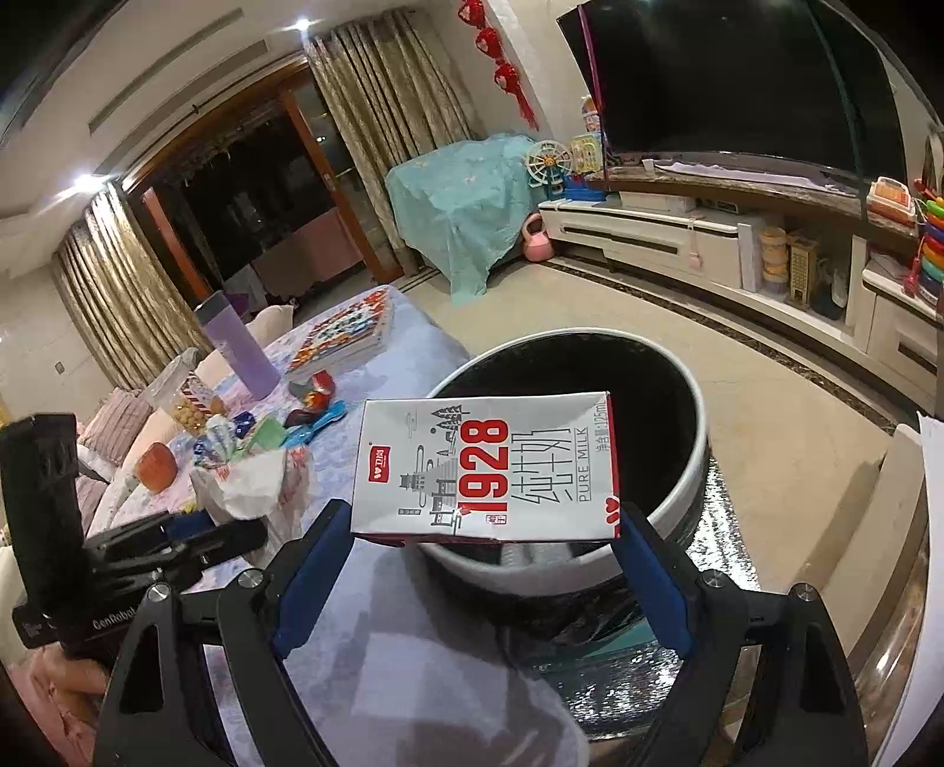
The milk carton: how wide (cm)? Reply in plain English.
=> Just about 4.5 cm.
